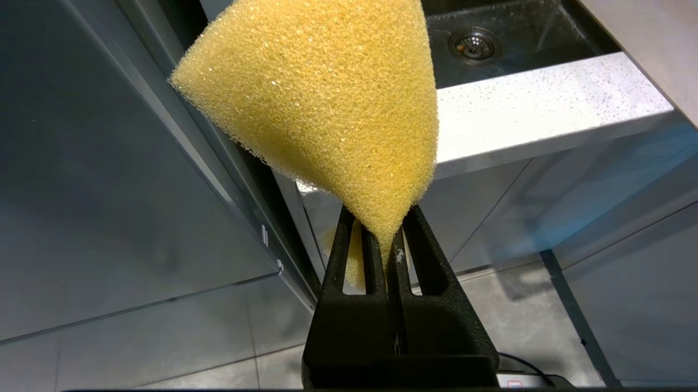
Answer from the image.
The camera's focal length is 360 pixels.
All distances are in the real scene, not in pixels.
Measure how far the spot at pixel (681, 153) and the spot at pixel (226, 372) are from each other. Roughly 120.0 cm.
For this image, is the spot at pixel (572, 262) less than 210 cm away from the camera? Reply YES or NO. YES.
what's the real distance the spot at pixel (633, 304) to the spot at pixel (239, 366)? Roughly 107.3 cm.
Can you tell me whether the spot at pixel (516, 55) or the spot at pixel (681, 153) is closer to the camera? The spot at pixel (681, 153).
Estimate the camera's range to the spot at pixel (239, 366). Roughly 106.7 cm.
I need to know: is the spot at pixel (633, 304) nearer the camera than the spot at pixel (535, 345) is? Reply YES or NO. YES.
